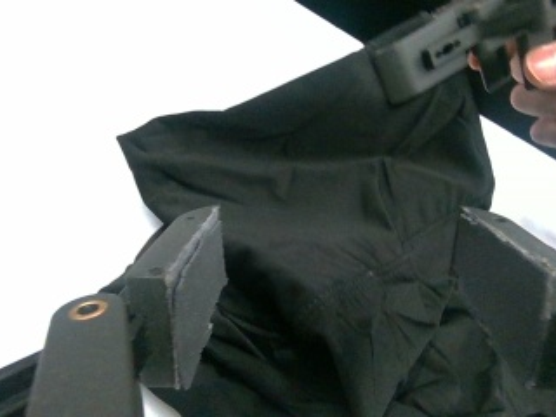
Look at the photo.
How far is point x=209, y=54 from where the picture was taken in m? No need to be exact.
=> Depth: 0.32 metres.
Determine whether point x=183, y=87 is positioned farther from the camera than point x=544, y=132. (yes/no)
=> yes
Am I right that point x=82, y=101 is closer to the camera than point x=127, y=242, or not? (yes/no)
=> no
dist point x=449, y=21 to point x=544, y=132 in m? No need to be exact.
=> Approximately 0.10 metres.
